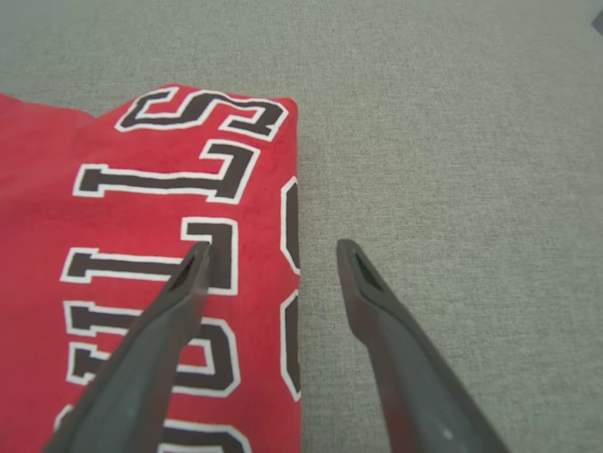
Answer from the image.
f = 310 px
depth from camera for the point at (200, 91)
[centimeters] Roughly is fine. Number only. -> 12
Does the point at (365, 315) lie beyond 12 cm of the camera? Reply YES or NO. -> NO
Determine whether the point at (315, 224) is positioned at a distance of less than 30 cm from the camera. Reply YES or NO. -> YES
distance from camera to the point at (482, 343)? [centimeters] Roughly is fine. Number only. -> 14
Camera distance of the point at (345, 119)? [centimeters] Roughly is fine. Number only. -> 19
